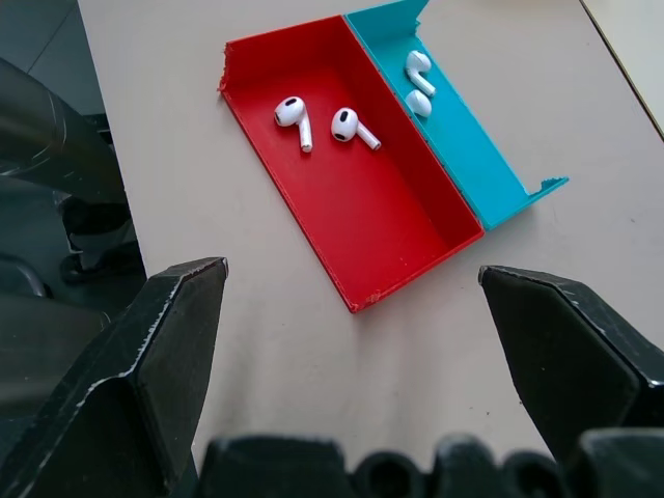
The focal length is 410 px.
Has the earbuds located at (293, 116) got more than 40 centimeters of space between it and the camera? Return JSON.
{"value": false}
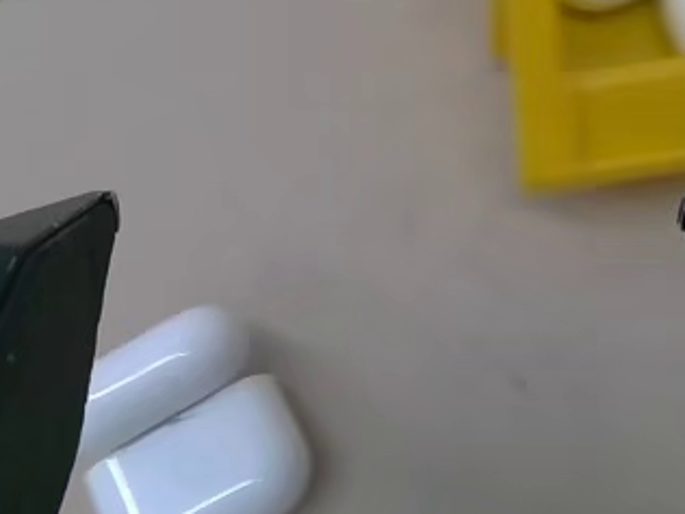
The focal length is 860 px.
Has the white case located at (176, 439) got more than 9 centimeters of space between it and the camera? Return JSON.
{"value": true}
